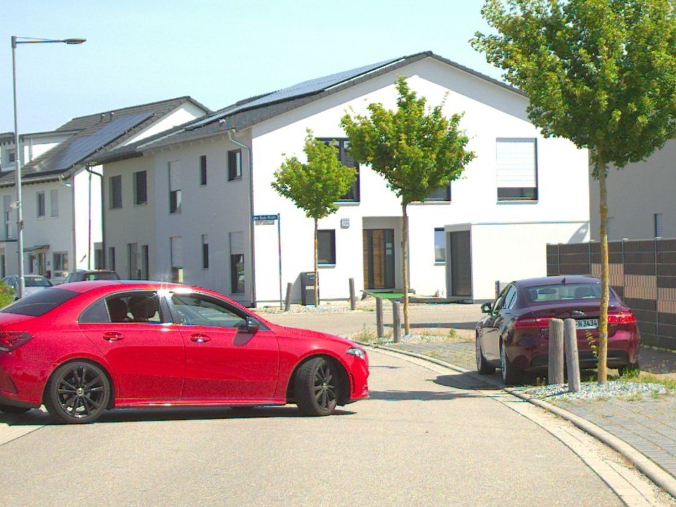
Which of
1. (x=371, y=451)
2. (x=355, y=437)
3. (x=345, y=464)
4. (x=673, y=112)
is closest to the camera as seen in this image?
(x=345, y=464)

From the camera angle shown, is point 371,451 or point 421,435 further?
point 421,435

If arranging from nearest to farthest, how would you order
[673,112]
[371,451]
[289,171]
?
[371,451] < [673,112] < [289,171]

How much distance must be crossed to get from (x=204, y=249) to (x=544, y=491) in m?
64.9

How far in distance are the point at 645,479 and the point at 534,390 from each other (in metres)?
11.8

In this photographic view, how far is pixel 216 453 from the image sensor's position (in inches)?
693

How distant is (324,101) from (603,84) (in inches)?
1850

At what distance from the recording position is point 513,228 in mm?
69027

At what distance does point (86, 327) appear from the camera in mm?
21117

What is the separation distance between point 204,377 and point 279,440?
275 cm

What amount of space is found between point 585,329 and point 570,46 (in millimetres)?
3568

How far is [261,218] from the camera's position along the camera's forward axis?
72645mm

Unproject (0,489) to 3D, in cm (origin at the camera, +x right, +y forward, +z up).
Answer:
(-227, 1449, -158)

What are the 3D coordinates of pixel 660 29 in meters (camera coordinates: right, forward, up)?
(3.83, 25.45, 2.65)

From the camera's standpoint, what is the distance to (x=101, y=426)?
2082cm

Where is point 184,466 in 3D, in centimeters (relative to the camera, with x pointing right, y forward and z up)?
(-117, 1636, -162)

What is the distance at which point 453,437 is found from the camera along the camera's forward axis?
762 inches

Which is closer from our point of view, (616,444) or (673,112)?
(616,444)

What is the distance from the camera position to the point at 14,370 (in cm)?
2078

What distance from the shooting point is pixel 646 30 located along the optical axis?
85.3ft

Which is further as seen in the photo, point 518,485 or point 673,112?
point 673,112

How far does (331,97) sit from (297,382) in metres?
50.4

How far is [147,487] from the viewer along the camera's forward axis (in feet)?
48.1
